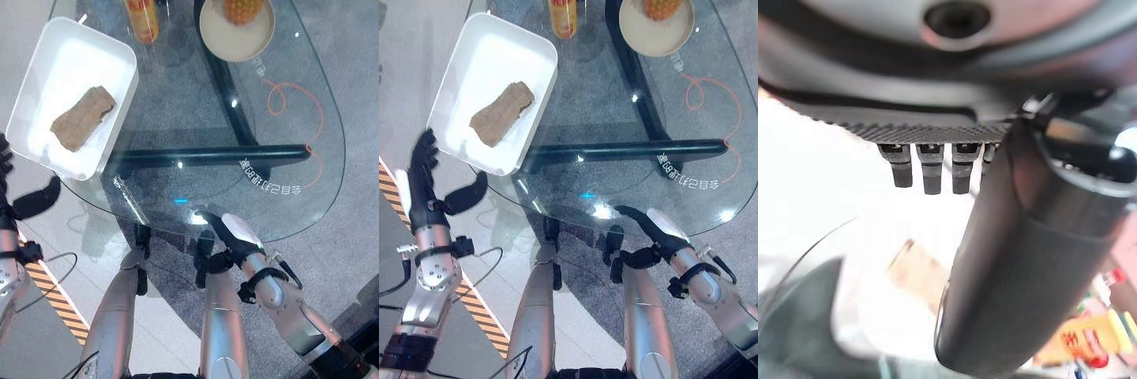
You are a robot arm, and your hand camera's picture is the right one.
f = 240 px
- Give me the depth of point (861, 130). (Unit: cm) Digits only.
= 8.2
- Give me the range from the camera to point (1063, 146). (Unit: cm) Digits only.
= 5.4
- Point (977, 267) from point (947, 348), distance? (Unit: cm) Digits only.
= 5.1
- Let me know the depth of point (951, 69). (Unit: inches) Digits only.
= 1.8
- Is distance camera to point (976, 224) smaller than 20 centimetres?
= Yes
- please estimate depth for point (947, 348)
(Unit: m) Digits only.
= 0.103
